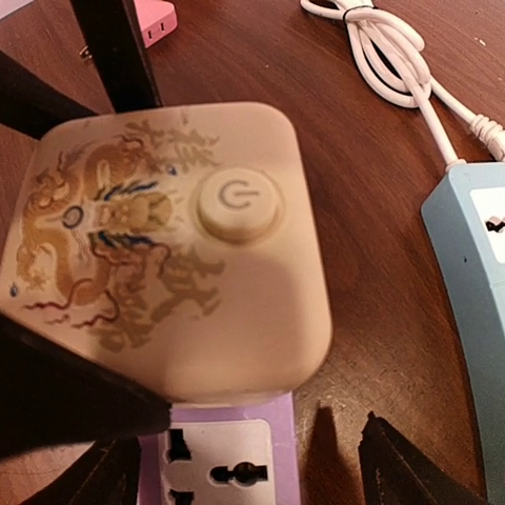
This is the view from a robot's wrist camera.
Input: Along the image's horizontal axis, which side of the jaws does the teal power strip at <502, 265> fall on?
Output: right
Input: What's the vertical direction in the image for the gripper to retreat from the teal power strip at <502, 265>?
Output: down
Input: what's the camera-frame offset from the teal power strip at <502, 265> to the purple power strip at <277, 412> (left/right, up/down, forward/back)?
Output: left: 9.0 centimeters, then down: 4.2 centimeters, then back: 1.5 centimeters
